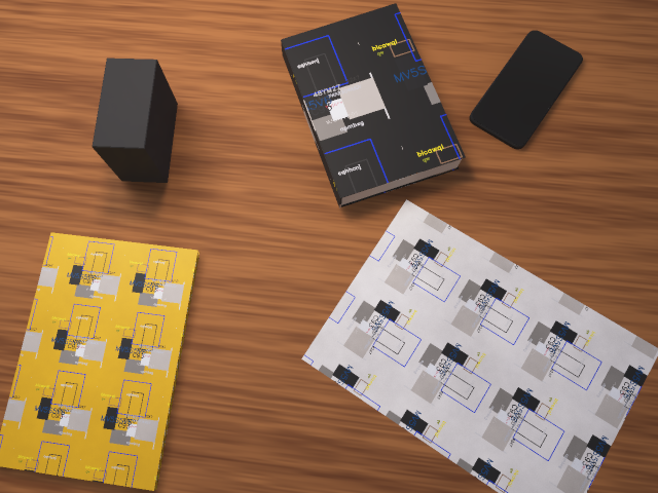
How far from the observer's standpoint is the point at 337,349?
0.605m

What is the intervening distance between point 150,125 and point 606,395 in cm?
53.2

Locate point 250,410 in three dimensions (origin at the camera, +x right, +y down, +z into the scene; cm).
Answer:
(-8.1, 16.8, 58.7)

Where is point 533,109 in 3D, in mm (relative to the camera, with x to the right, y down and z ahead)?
(230, -155, 674)

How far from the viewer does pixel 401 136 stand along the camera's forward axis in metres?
0.637

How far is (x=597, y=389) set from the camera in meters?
0.600

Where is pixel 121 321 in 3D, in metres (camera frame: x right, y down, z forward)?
(-0.219, 0.080, 0.599)

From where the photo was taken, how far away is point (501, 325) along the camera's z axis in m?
0.616

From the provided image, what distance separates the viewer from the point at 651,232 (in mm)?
646

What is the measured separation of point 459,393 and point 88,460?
0.377 m

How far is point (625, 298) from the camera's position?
2.053 feet

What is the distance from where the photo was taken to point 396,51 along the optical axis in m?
0.665

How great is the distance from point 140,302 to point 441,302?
32.0cm

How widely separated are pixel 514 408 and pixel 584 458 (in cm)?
7.8

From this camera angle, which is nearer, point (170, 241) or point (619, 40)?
point (170, 241)

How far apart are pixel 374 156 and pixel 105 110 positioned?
0.934 ft

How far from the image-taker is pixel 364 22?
0.675 m

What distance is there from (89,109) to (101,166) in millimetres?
78

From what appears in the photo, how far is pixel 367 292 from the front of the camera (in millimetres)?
622
